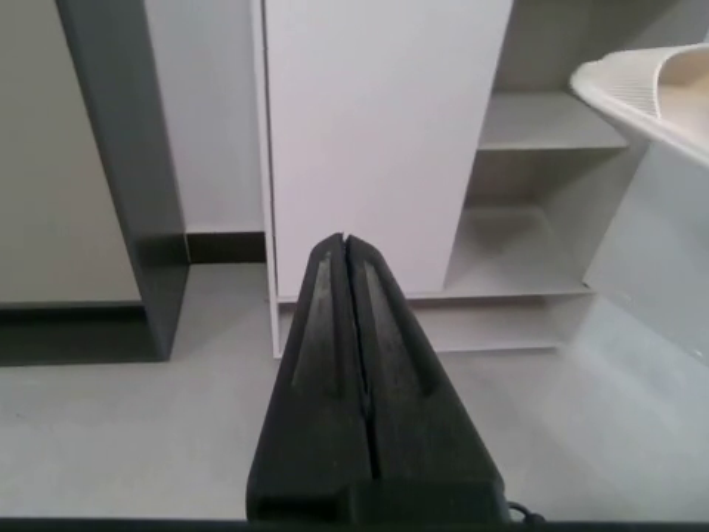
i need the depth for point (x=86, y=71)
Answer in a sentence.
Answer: It's about 44.4 cm away.
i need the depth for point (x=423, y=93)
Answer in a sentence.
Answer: It's about 50.6 cm away.
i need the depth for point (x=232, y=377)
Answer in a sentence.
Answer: It's about 70.9 cm away.
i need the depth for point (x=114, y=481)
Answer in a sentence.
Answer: It's about 57.2 cm away.
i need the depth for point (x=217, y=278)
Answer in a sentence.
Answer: It's about 88.2 cm away.
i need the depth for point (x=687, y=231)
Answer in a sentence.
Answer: It's about 57.9 cm away.
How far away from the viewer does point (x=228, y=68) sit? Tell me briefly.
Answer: Depth: 70.1 cm.
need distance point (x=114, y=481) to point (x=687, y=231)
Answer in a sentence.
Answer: It's about 74.2 cm.
